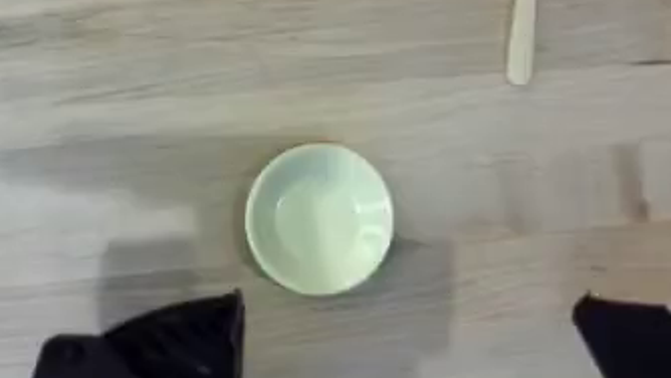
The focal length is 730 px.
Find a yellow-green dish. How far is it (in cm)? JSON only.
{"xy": [318, 218], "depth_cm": 39.3}
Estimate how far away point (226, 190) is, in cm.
39.1
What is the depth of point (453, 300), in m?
0.409
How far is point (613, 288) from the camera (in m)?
0.420
